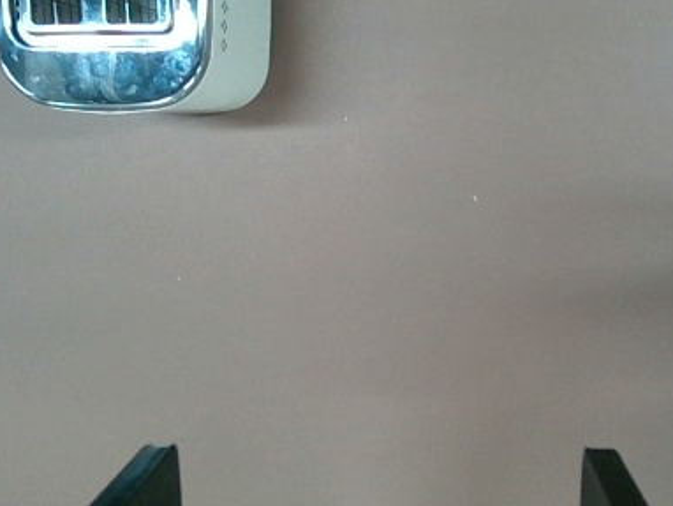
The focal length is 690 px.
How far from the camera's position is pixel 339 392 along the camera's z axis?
0.69m

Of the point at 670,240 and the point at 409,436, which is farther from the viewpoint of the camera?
the point at 409,436

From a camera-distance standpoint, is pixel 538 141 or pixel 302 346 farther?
pixel 302 346

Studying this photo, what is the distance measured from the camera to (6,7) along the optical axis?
486 millimetres

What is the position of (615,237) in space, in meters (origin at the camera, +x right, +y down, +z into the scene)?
(0.262, -0.015, 0.615)

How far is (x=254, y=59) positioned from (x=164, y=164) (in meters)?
0.16

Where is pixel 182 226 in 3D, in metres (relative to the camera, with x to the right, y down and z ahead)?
(-0.147, -0.026, 0.685)

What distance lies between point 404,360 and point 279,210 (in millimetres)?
190

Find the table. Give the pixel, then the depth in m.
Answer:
(379, 505), 0.709 m

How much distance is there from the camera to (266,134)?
0.65 m

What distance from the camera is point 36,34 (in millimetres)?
485

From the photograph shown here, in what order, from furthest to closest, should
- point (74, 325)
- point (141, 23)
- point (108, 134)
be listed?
point (74, 325) > point (108, 134) > point (141, 23)

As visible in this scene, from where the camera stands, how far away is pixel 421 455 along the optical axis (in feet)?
2.27

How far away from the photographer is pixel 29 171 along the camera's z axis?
2.297 ft

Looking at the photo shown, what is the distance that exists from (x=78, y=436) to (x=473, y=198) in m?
0.48

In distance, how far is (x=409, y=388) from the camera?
0.68m

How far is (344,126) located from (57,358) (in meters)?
0.38

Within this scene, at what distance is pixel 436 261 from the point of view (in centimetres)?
64.9
